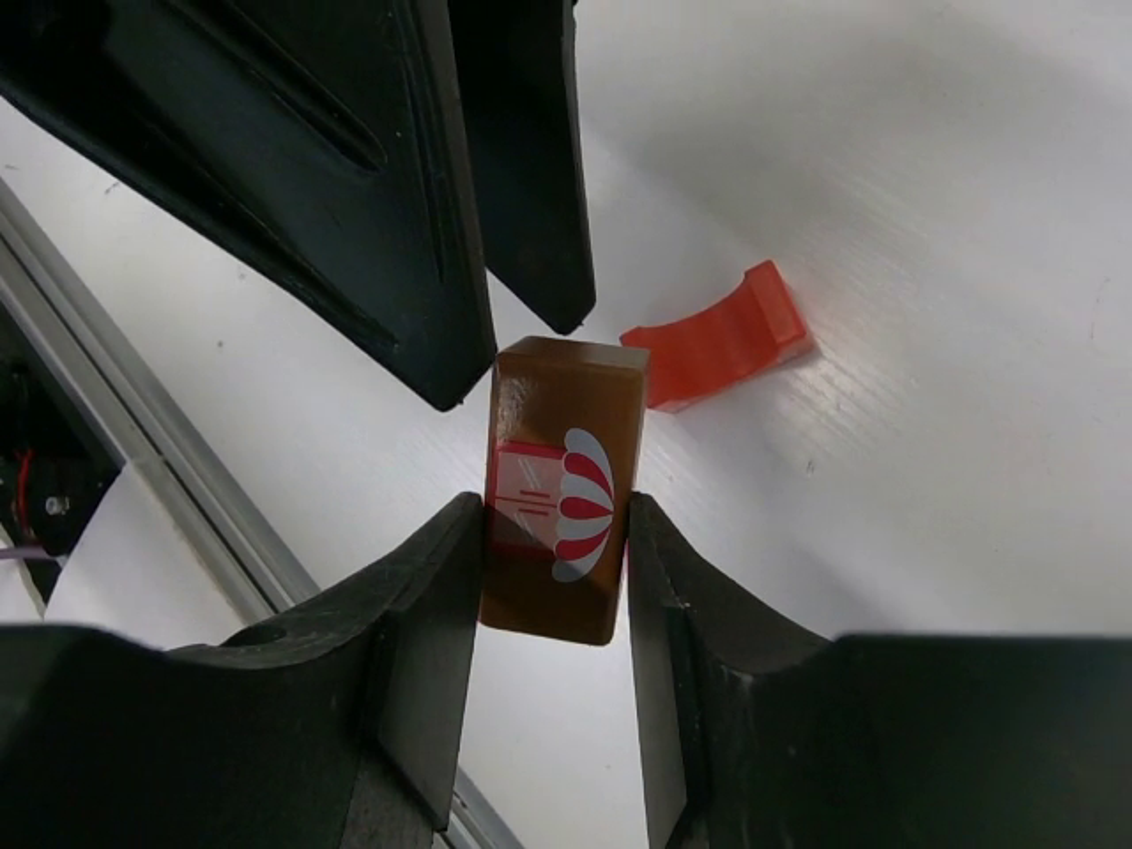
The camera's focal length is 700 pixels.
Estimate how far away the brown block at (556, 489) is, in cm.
14.2
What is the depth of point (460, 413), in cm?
30.9
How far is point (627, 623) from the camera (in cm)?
27.3
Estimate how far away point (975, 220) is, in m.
0.23
